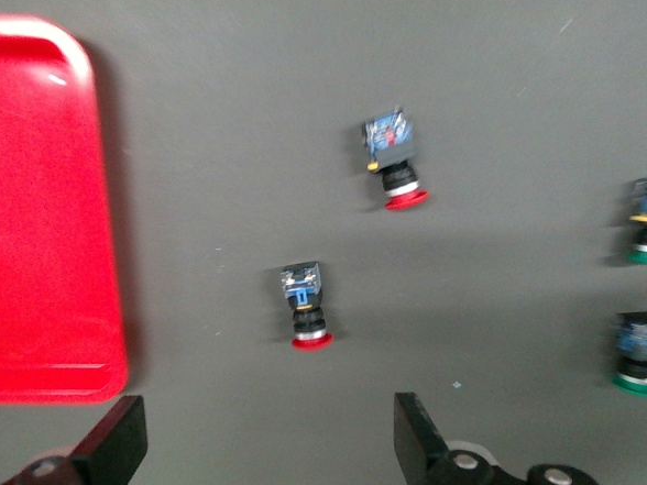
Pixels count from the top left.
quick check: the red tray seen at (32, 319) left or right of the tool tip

left

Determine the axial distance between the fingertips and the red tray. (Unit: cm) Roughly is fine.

about 25 centimeters

